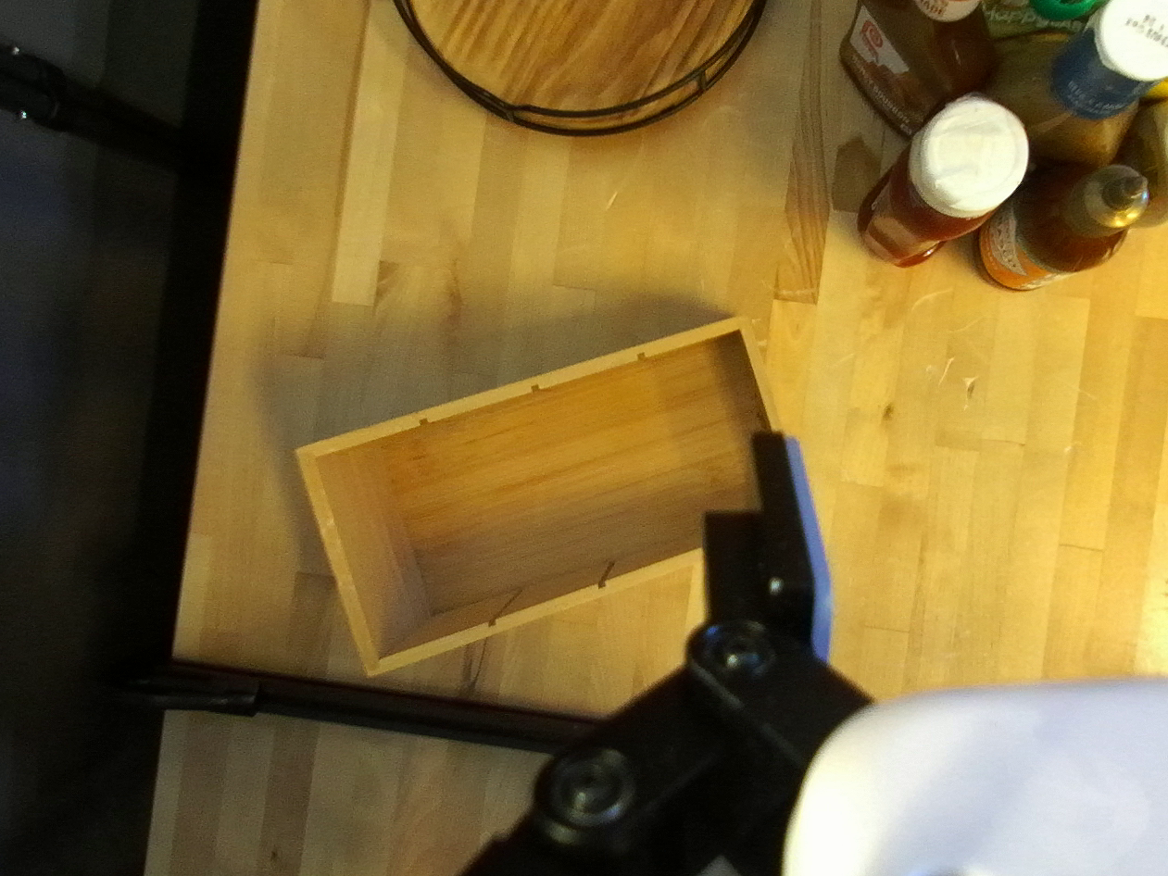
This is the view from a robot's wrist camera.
Edge to edge, the white cap seen at (x=970, y=144) spans 5.8 cm.
The slanted wooden box seen at (x=513, y=499) sits 61.4 cm from the camera.
The white cap seen at (x=970, y=144) has a depth from the camera of 46.5 cm.
As the crow flies, the slanted wooden box seen at (x=513, y=499) to the white cap seen at (x=970, y=144) is 34.0 cm.
